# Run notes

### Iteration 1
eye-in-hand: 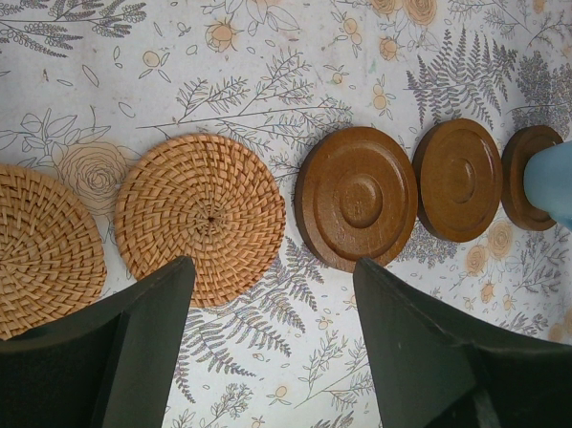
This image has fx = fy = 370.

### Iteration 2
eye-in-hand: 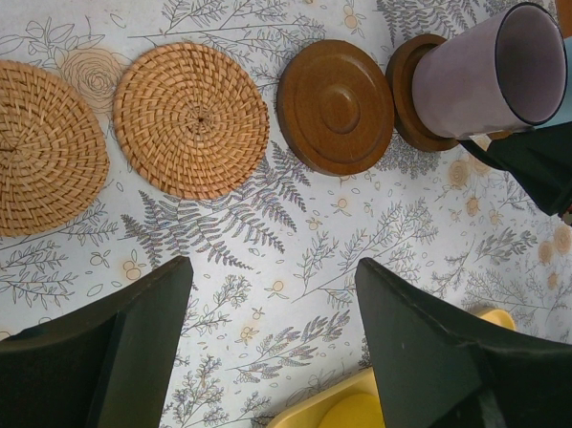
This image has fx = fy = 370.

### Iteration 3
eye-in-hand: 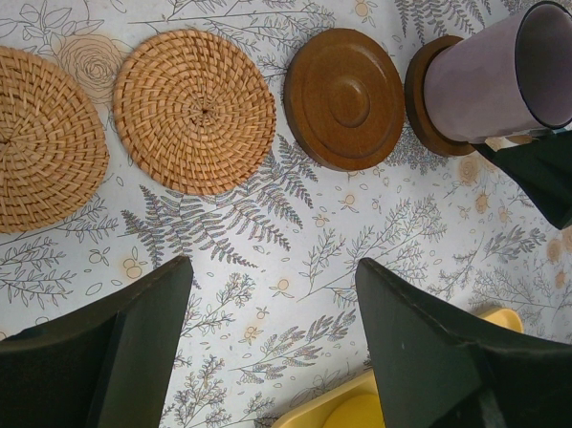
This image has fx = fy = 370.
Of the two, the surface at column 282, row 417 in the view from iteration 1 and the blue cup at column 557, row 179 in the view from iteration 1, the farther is the blue cup at column 557, row 179 in the view from iteration 1.
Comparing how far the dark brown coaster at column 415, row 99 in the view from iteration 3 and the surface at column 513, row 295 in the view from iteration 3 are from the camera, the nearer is the dark brown coaster at column 415, row 99 in the view from iteration 3.
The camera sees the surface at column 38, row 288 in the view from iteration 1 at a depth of 7.4 inches.
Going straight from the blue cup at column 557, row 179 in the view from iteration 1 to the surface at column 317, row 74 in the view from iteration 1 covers 9.7 inches.
